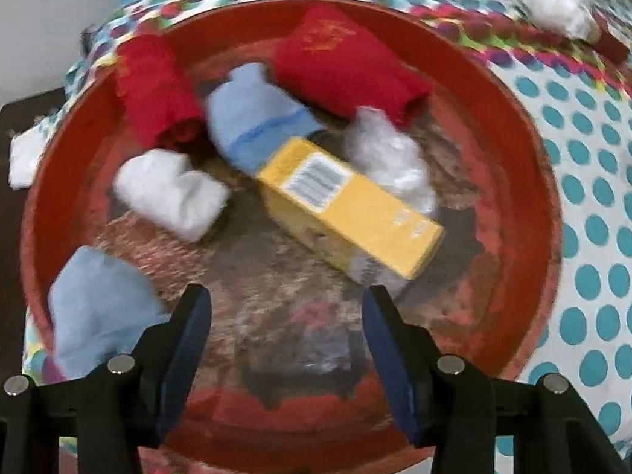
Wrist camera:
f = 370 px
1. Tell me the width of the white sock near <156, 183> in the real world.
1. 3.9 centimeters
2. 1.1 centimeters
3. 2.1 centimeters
1
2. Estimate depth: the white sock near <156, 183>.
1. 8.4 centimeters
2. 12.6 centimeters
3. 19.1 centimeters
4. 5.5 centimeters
3
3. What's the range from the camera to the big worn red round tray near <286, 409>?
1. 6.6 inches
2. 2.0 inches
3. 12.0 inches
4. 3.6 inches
1
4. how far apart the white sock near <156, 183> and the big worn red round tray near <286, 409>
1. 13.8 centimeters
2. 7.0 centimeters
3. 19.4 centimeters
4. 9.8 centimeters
1
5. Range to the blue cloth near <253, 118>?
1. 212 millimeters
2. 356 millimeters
1
